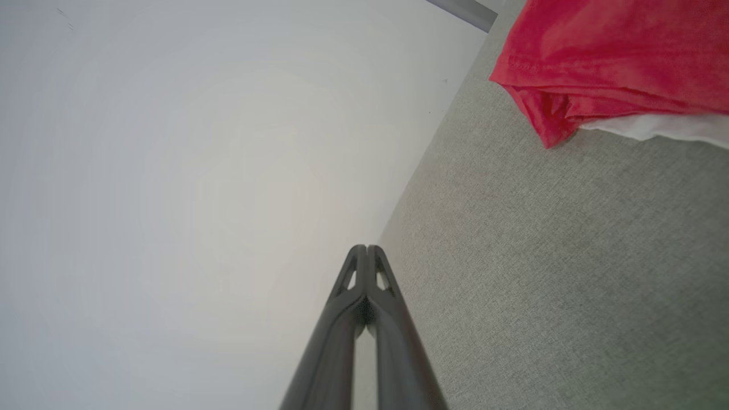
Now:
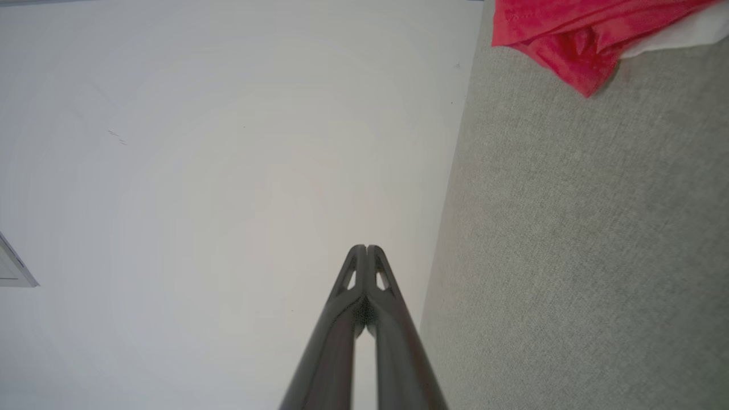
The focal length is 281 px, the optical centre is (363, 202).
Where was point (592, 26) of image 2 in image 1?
[569, 96]
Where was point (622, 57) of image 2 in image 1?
[580, 127]
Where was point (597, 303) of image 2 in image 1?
[506, 306]
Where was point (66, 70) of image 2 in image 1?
out of view
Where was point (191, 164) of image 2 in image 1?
[151, 85]
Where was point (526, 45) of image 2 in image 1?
[515, 91]
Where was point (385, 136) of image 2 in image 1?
[362, 123]
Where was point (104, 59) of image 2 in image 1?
out of view
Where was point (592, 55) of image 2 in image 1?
[561, 118]
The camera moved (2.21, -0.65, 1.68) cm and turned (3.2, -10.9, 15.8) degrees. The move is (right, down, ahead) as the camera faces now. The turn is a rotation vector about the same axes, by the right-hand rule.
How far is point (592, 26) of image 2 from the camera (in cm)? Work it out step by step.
Match in image 1: (569, 96)
Lens distortion: too large to triangulate
Estimated depth ≈ 12.7 cm
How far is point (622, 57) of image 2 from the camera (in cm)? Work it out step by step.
Match in image 1: (580, 127)
Lens distortion: too large to triangulate
Estimated depth ≈ 12.7 cm
